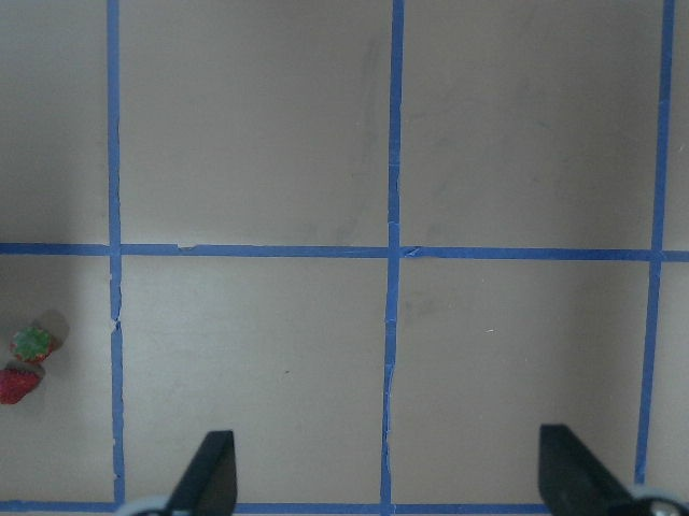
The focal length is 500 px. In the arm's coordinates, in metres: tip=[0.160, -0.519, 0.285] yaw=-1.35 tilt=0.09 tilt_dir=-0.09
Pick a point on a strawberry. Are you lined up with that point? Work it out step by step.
Strawberry: pixel (17, 382)
Going straight down, the gripper lands at: (354, 319)
Error right in the image ~ -0.289 m
Error up in the image ~ -0.045 m
Image right, in the arm's axes = (cos(yaw), sin(yaw)) = (cos(-1.35), sin(-1.35)) = (0.219, -0.976)
Image up, in the arm's axes = (-sin(yaw), cos(yaw)) = (0.976, 0.219)
Move = error right * image right + error up * image up = -0.289 * (0.219, -0.976) + (-0.045) * (0.976, 0.219) = (-0.107, 0.272) m
Target = tip + move = (0.160, -0.519) + (-0.107, 0.272) = (0.053, -0.247) m
Length of the move = sqrt((-0.107)**2 + 0.272**2) = 0.292 m
Lined up (within 0.02 m)? 0.292 >= 0.02, so no
